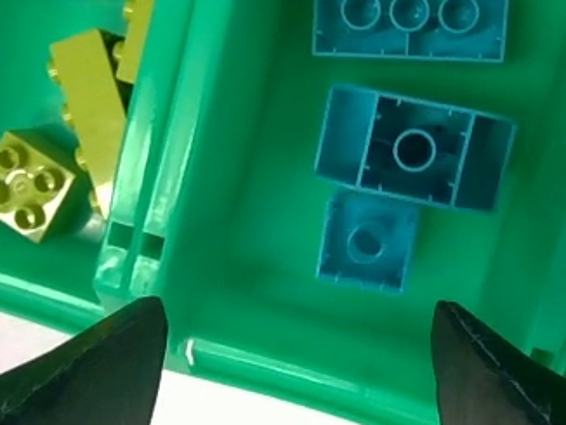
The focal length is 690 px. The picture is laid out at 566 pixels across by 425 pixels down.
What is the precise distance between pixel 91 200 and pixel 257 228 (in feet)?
0.216

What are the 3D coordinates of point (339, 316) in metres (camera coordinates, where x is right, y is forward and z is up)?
(0.022, 0.263, -0.040)

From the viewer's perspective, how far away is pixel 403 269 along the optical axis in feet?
0.769

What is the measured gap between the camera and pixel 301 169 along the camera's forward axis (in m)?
0.259

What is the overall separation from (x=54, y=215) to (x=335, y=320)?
113 millimetres

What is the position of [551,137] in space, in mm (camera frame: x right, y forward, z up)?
(87, 218, 24)

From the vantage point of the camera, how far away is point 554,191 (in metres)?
0.193

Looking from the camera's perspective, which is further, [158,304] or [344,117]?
[344,117]

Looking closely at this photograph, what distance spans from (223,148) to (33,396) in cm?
13.2

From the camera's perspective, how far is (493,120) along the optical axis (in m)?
0.214

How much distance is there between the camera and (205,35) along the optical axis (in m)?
0.182

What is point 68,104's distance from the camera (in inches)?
9.39

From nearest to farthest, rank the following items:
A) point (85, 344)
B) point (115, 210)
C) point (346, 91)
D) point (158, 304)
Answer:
point (85, 344) → point (158, 304) → point (115, 210) → point (346, 91)

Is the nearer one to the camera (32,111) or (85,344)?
(85,344)

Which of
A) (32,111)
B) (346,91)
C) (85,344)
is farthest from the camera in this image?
(32,111)

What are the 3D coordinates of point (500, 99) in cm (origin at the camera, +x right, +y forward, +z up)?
(7.9, 24.3, 4.1)

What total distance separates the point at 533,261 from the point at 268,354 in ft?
0.300

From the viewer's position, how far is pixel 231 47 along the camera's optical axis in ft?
0.625

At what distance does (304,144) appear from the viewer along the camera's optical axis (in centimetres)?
25.8

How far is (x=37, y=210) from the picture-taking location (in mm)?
257

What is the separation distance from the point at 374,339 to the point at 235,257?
0.203 ft

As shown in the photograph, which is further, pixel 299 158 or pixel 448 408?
pixel 299 158
